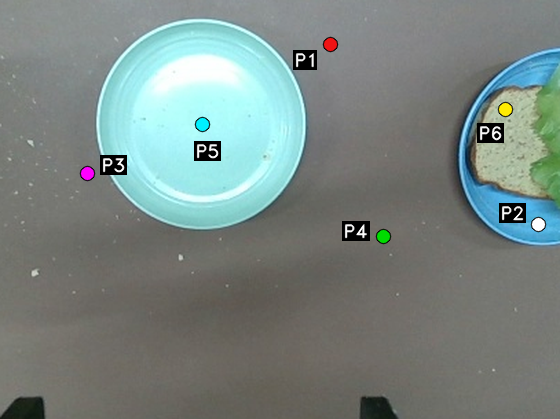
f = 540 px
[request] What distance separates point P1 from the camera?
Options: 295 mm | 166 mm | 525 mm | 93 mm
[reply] 525 mm
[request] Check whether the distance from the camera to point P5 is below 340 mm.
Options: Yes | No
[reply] No
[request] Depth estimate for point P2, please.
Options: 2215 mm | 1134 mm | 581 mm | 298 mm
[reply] 581 mm
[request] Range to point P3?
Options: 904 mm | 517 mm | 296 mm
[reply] 517 mm
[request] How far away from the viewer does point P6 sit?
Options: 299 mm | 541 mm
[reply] 541 mm
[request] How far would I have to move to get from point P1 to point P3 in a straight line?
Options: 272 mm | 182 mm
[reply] 272 mm
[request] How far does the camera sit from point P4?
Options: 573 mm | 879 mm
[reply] 573 mm
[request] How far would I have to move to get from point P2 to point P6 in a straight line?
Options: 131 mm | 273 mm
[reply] 131 mm
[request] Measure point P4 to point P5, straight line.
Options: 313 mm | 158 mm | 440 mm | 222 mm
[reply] 222 mm
